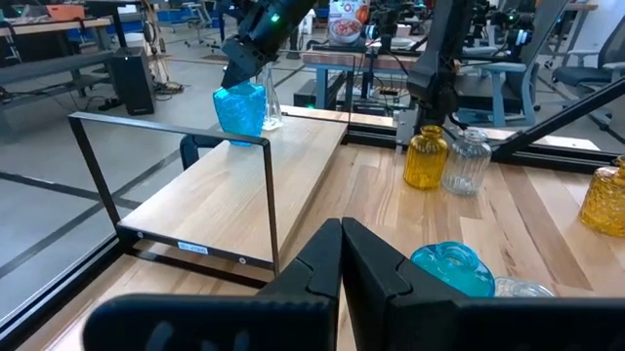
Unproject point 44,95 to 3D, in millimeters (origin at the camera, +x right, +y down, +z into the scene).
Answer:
(-2700, -834, 3123)

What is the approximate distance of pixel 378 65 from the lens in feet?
5.103

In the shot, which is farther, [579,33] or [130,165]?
[579,33]

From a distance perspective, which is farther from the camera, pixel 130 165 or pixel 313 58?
pixel 130 165

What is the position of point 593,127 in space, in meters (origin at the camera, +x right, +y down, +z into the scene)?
(2.632, -0.484, 2.952)

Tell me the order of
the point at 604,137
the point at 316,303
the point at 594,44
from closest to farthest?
the point at 316,303 → the point at 604,137 → the point at 594,44

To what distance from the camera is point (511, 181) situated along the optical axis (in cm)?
54.9

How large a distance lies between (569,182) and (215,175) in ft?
1.978

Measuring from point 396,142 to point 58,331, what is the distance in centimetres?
58.1

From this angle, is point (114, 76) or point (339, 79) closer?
point (339, 79)

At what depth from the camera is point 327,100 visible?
1851 millimetres

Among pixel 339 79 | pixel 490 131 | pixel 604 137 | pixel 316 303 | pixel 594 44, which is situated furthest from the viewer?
pixel 594 44

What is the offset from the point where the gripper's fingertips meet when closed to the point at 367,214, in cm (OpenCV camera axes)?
(6.8, 3.4, 35.9)

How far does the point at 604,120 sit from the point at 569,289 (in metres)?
3.677

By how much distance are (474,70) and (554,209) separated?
2.014 metres

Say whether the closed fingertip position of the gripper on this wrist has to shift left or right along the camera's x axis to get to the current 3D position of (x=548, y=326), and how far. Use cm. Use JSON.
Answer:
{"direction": "right", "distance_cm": 1.7}

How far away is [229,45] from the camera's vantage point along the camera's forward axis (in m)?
0.407

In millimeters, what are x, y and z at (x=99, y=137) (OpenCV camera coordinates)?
(-1885, -354, 2741)

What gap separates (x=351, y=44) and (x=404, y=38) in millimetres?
386

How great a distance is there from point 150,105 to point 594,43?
4.879 m

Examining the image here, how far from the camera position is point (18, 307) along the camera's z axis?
307 mm

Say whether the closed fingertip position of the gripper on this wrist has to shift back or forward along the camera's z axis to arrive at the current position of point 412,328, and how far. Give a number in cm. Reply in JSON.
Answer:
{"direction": "back", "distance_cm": 6.0}

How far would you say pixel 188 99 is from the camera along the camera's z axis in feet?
11.772

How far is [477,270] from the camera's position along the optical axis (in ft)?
0.864

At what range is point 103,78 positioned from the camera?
3.539 metres

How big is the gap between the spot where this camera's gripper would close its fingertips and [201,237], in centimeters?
28.3

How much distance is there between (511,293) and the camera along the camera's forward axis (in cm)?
26.1
